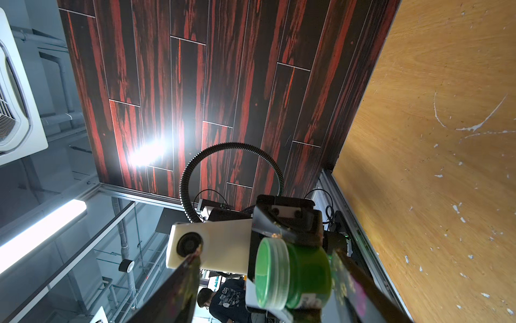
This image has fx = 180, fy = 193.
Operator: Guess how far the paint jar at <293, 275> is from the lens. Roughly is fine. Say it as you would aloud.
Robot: Ten centimetres.
